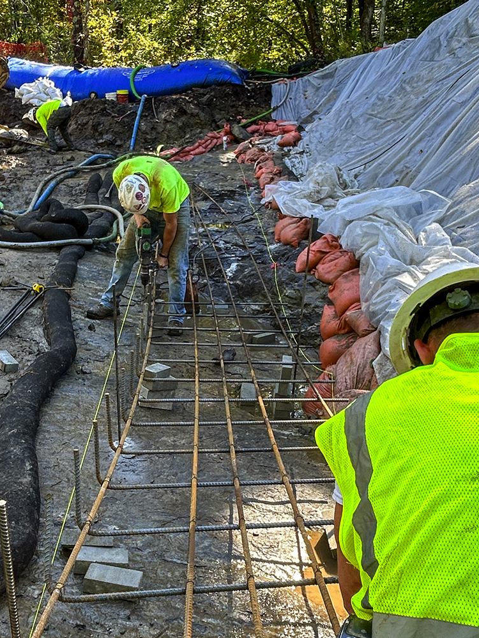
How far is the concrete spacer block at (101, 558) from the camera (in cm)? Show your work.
Edge pixels: (75, 561), (128, 561)
Real size ≈ 19.5 cm
Size in the image = 128 - 75 = 53 px
Focal length ≈ 610 px
Distance = focal length · real size / size in the image = 610 · 19.5 / 53 = 224.4 cm
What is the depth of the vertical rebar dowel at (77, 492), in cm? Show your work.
Edge pixels: (76, 448), (78, 527)
Real size ≈ 28.8 cm
Size in the image = √((78 - 76)² + (527 - 448)²) = 79 px
Distance = focal length · real size / size in the image = 610 · 28.8 / 79 = 222.4 cm
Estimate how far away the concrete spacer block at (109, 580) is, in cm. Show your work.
Edge pixels: (83, 577), (142, 577)
Real size ≈ 20.1 cm
Size in the image = 142 - 83 = 59 px
Distance = focal length · real size / size in the image = 610 · 20.1 / 59 = 207.8 cm
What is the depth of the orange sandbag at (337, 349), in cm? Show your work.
Edge pixels: (353, 332), (321, 367)
Real size ≈ 30.1 cm
Size in the image = √((353 - 321)² + (367 - 332)²) = 47 px
Distance = focal length · real size / size in the image = 610 · 30.1 / 47 = 390.7 cm
